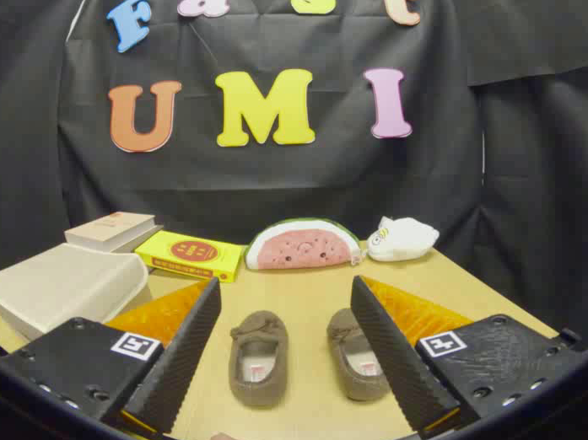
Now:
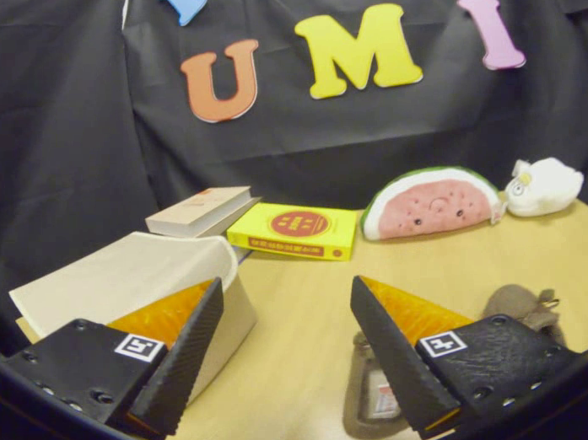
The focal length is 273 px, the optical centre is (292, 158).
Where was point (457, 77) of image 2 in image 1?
[345, 141]
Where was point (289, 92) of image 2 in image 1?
[199, 136]
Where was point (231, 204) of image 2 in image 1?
[138, 228]
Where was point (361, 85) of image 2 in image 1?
[261, 140]
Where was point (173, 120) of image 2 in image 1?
[93, 142]
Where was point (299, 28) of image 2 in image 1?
[219, 79]
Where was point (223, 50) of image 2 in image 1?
[149, 86]
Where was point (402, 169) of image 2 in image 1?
[281, 216]
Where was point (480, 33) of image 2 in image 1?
[375, 104]
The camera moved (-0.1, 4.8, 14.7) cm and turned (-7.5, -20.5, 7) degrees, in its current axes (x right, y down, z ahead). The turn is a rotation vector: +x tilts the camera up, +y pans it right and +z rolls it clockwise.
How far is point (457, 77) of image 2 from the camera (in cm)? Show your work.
Same point in image 1: (345, 141)
Lens distortion: too large to triangulate
Depth by eye: about 67.9 cm
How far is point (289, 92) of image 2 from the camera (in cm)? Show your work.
Same point in image 1: (199, 136)
Lens distortion: too large to triangulate
Depth by eye: about 88.1 cm
